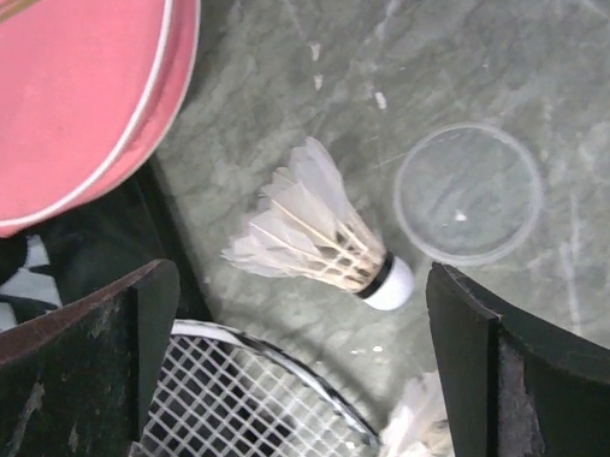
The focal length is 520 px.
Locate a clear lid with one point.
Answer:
(467,194)

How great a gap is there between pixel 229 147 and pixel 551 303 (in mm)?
175

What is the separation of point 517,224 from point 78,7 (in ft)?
0.69

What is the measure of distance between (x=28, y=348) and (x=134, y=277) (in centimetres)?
4.3

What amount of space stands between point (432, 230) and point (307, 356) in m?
0.09

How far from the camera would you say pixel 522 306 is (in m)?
0.25

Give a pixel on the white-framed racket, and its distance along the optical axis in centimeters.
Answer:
[249,405], 28.1 centimeters

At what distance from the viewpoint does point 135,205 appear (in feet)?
0.89

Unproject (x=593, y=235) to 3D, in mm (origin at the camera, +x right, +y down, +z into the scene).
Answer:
(134, 3, 237)

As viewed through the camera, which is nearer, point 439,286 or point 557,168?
point 439,286

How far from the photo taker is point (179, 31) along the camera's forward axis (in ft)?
0.68

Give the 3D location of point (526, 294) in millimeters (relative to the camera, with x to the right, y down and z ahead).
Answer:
(106, 31, 247)

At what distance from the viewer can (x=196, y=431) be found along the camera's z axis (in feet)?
0.93

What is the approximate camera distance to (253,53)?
0.26 meters

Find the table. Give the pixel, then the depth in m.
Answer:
(573,31), 0.224 m

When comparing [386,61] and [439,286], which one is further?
[386,61]

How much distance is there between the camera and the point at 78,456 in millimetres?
92

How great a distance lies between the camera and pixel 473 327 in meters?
0.10

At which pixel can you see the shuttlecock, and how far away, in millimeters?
[320, 230], 214 millimeters

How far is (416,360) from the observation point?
0.26 m

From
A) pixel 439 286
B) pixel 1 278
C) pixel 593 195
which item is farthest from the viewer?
pixel 1 278
